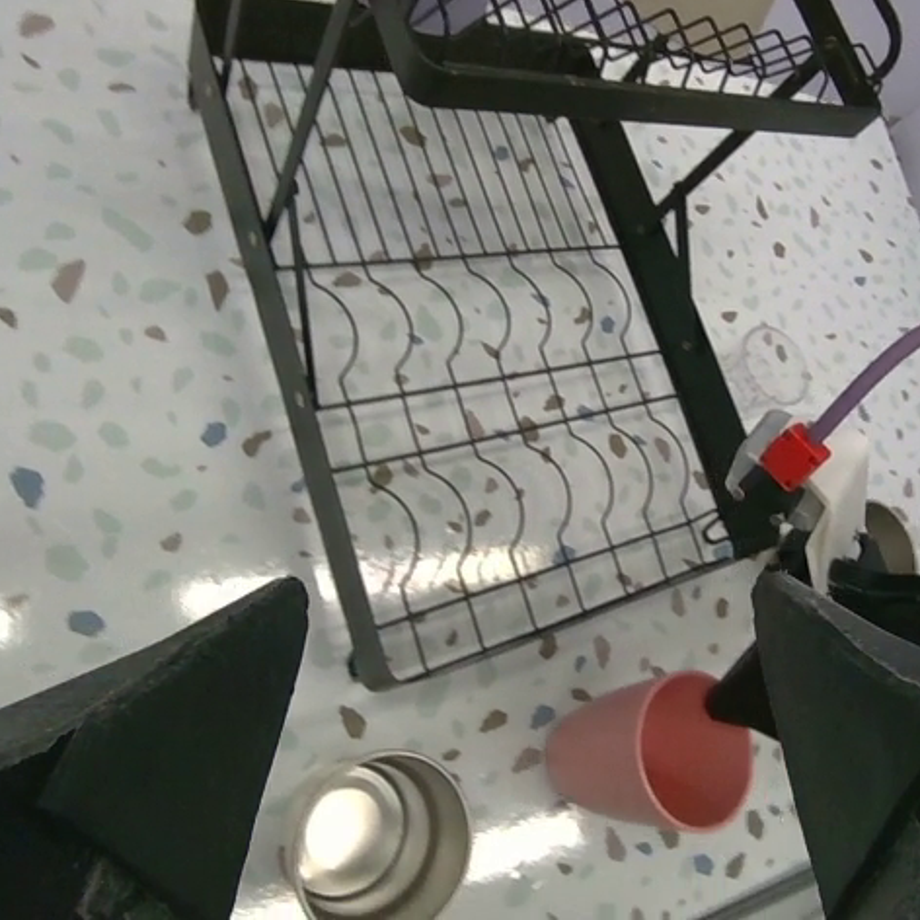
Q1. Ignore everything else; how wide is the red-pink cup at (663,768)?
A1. Around 67 millimetres.

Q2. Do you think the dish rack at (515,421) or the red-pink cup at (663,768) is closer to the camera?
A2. The red-pink cup.

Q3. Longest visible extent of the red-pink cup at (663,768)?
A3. Around 118 millimetres.

